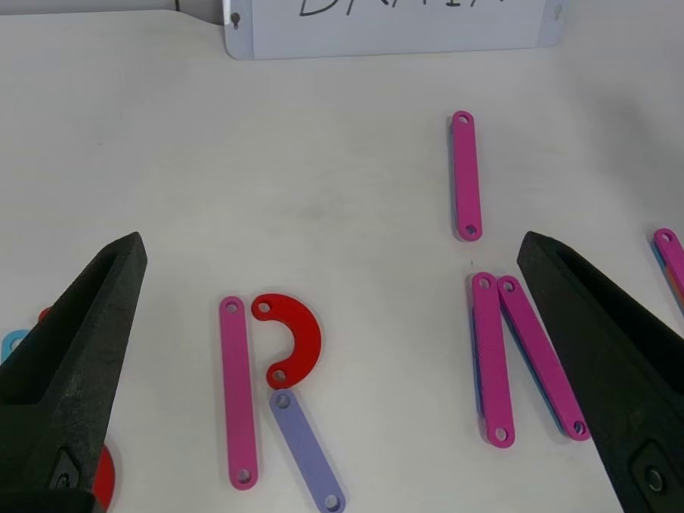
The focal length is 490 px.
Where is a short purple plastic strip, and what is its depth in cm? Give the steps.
Location: (540, 352)
Endpoints: (503, 276), (581, 440)
Span in pixels = √((581 - 503)² + (440 - 276)²) = 182 px
Actual span ≈ 13.0 cm
Distance = focal length × actual span / span in pixels = 490 × 13.0 / 182 = 35.0 cm
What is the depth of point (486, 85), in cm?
48.5
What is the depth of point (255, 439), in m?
0.32
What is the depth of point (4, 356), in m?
0.32
